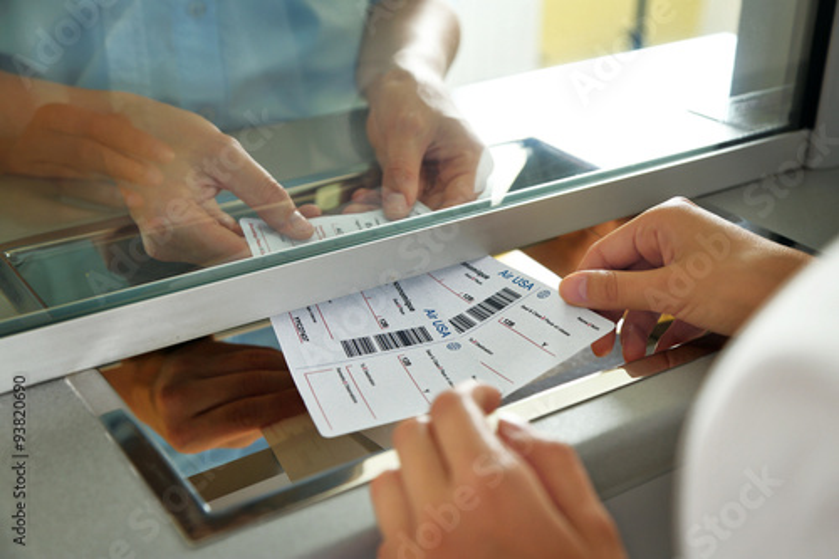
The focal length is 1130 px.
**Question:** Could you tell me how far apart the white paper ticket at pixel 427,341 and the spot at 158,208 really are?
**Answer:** 165 millimetres

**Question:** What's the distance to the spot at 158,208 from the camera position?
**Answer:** 623 millimetres

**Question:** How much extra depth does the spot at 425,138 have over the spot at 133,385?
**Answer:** 115 millimetres

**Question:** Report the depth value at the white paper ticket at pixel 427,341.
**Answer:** 621 millimetres

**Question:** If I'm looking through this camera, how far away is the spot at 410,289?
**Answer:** 668 millimetres

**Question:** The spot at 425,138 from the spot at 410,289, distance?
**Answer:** 107 millimetres

